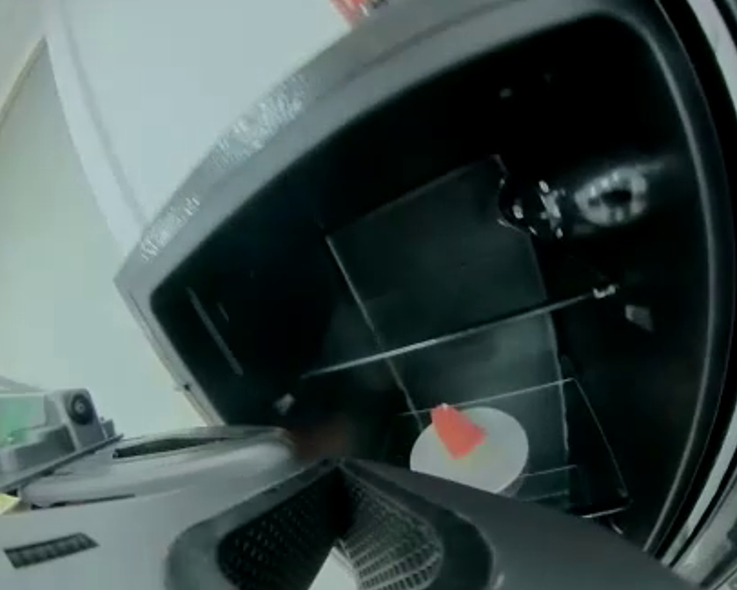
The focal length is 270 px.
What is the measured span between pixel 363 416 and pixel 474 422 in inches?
6.51

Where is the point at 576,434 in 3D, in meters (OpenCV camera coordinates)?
(0.386, 0.242, 0.401)

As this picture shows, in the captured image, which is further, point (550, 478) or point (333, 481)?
point (550, 478)

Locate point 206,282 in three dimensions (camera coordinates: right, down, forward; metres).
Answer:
(-0.140, -0.014, 0.214)

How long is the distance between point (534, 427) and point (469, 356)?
21.5 centimetres

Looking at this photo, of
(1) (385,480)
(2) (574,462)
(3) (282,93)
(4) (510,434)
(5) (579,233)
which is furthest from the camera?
(2) (574,462)

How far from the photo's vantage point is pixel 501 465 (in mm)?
283

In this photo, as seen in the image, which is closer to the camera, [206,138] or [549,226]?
[549,226]

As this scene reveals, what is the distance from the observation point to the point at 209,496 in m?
0.07

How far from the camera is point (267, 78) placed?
1.327 ft

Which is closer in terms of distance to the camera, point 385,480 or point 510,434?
point 385,480

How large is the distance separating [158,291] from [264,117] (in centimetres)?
15.0

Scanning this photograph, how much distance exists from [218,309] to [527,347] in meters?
0.46

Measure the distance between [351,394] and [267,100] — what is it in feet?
1.14

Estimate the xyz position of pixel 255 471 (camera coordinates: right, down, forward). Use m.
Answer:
(-0.044, 0.068, 0.087)

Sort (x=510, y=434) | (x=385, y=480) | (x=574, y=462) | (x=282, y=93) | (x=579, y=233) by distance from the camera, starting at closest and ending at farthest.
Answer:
(x=385, y=480) → (x=282, y=93) → (x=579, y=233) → (x=510, y=434) → (x=574, y=462)

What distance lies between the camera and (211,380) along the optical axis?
0.20m

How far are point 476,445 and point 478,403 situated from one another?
0.16m

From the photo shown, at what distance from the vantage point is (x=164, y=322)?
185 millimetres

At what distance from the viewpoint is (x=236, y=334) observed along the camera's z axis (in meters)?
0.24

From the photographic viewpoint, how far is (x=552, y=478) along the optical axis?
1.621 ft

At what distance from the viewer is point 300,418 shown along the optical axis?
0.896ft

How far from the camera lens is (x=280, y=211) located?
0.15 metres
